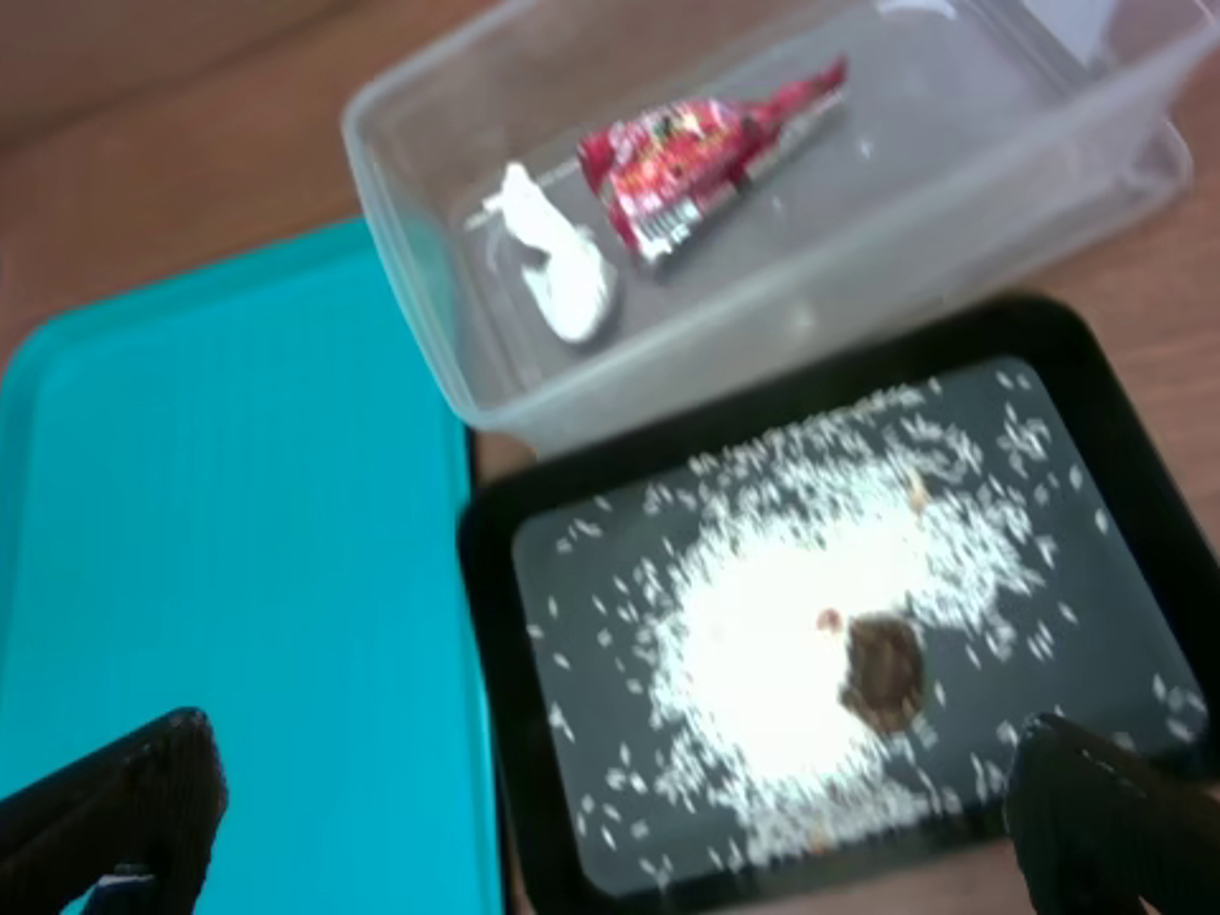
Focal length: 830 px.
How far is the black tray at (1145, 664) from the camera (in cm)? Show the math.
Actual span ≈ 27.4 cm
Edges: (491, 707), (1190, 517)
Apparent span = √((1190 - 491)² + (707 - 517)²) = 724 px
Distance = focal length · actual span / apparent span = 830 · 27.4 / 724 = 31.4 cm
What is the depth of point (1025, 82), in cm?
39.0
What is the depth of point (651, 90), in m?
0.434
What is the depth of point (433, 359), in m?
0.314
